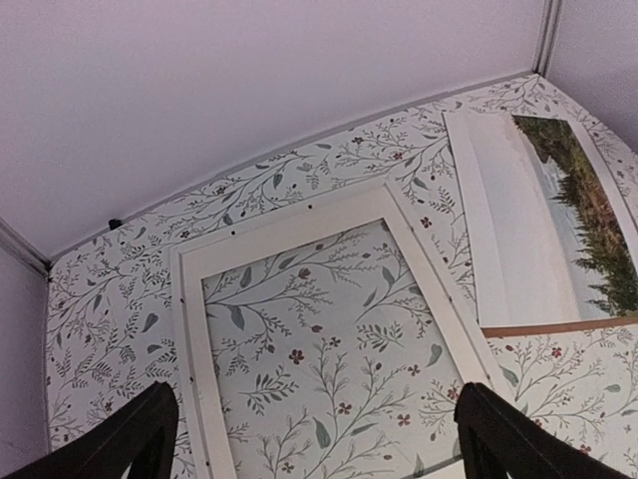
camera range to the point at (520, 185) (cm): 44.1
distance from the point at (159, 178) to the point at (141, 406) (cm): 52.1
3D distance between the point at (520, 185) and the point at (256, 349) (cm): 43.2
estimated depth of the point at (391, 142) (cm): 53.1
the point at (553, 192) / the point at (391, 142) distance (cm): 27.3
measured depth of the point at (159, 178) (cm): 52.7
camera-to-point at (256, 349) distance (cm): 37.1
the point at (430, 130) camera range (cm): 53.5
